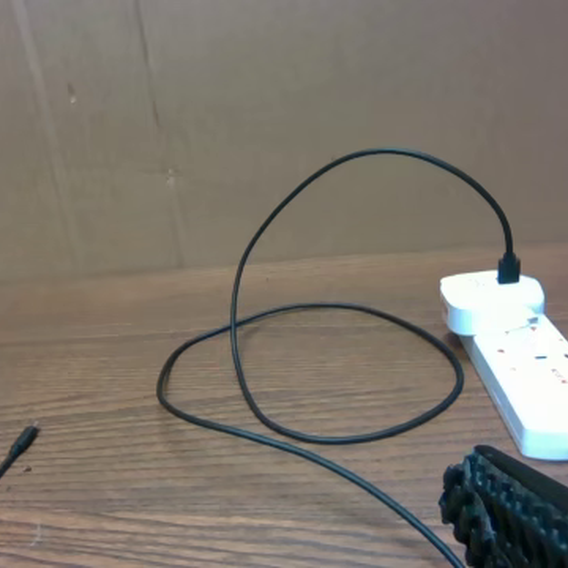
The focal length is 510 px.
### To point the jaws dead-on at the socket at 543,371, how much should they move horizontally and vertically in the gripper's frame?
218mm right, then 124mm down

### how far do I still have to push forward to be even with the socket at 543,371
approximately 213mm

